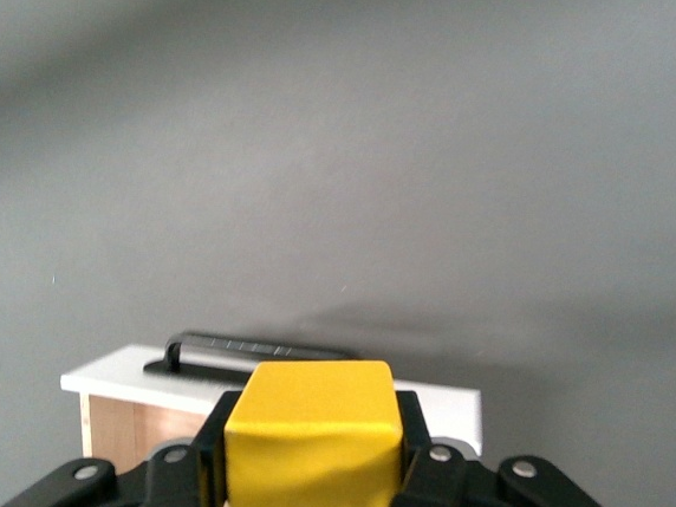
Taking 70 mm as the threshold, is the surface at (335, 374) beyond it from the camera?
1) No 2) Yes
2) Yes
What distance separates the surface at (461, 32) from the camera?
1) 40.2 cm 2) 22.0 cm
1) 40.2 cm
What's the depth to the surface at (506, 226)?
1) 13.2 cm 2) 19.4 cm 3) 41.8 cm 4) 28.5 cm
3) 41.8 cm
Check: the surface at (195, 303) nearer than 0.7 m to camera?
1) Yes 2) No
1) Yes
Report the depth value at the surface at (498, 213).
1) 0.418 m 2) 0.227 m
1) 0.418 m
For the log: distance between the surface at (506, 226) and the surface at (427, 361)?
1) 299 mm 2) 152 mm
2) 152 mm
